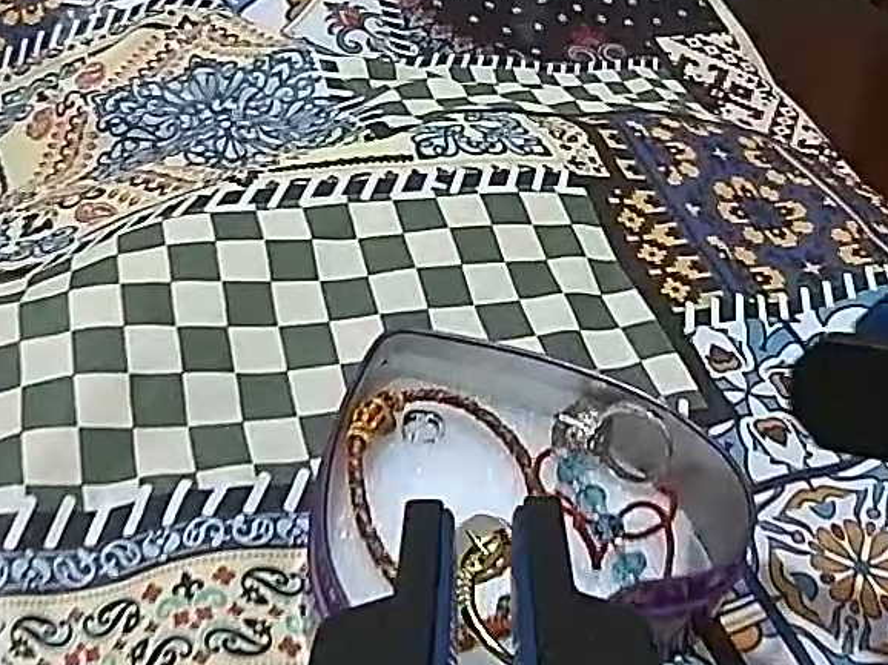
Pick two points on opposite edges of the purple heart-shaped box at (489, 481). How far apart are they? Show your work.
Real span ≈ 9.6 cm
Edge pixels: (324, 465), (749, 506)
Span in the image = sqrt((749 - 324)^2 + (506 - 465)^2) = 427 px
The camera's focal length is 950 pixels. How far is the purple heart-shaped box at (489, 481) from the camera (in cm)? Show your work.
Distance from the camera = focal length * real span / span in the image = 950 * 9.6 / 427 = 21.4 cm
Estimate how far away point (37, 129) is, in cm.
40.7
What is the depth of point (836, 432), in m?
0.139
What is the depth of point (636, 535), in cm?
20.5
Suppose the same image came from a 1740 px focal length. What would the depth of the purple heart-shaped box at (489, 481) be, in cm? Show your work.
Distance from the camera = focal length * real span / span in the image = 1740 * 9.6 / 427 = 39.1 cm
